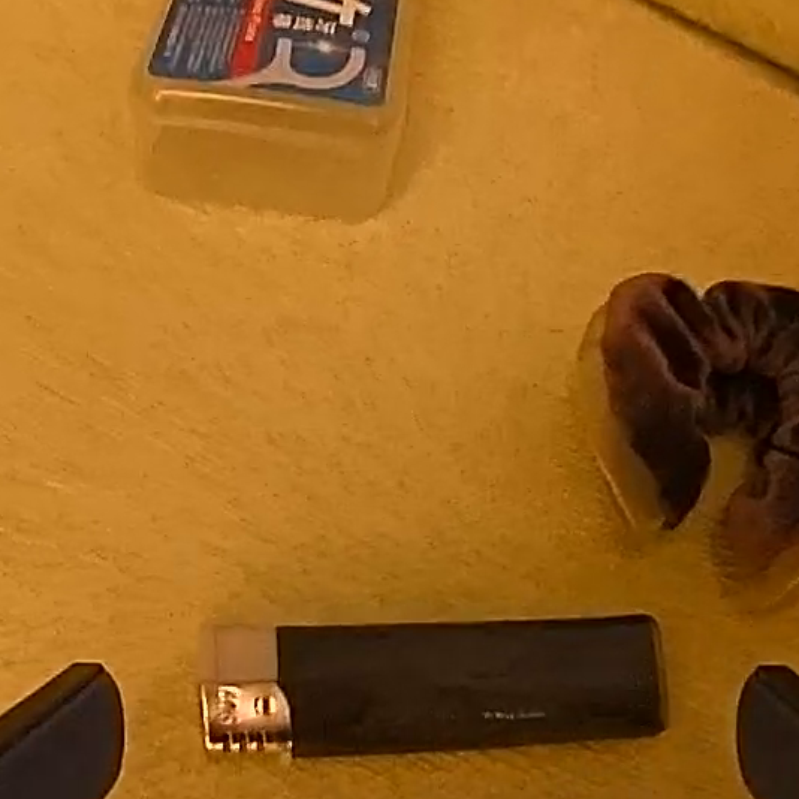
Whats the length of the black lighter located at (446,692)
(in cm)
8 cm.

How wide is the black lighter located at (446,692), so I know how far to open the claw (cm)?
2 cm.

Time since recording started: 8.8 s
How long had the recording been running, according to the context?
8.8 seconds

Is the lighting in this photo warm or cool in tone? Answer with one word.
Warm

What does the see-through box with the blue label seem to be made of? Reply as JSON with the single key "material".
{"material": "plastic"}

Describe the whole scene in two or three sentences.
A black lighter with a metal top lies on a yellowish surface, between the dark tips of a gripper. A dark scrunchie is partly cut off at the right edge. A see-through box with a blue, red and white label is at the top.

